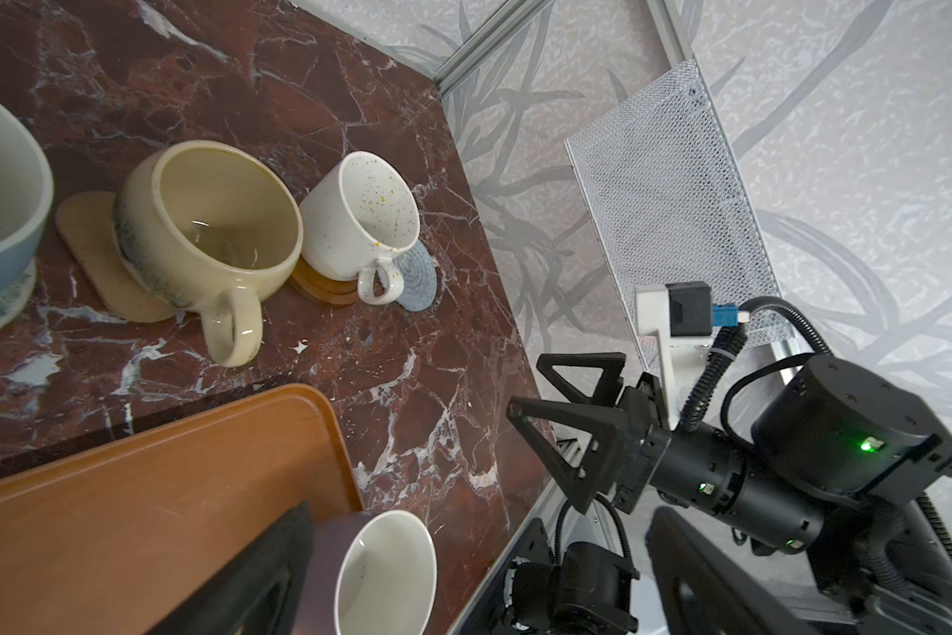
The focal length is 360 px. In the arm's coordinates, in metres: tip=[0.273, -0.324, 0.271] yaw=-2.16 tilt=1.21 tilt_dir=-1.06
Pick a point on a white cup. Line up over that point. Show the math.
White cup: pixel (379, 205)
Going straight down, the gripper lands at: (167, 542)
Offset right in the picture ≈ 0.066 m
Offset up in the picture ≈ 0.287 m
Picture right, in the arm's axes = (cos(yaw), sin(yaw)) = (cos(-2.16), sin(-2.16)) = (-0.556, -0.831)
Picture up, in the arm's axes = (-sin(yaw), cos(yaw)) = (0.831, -0.556)
Move = offset right · picture right + offset up · picture up = 0.066 · (-0.556, -0.831) + 0.287 · (0.831, -0.556) = (0.202, -0.214) m
Goal = tip + move = (0.273, -0.324) + (0.202, -0.214) = (0.475, -0.538) m
Length of the move = √(0.202² + (-0.214)²) = 0.294 m
Lined up to begin with (within 0.02 m)? 0.294 ≥ 0.02, so no
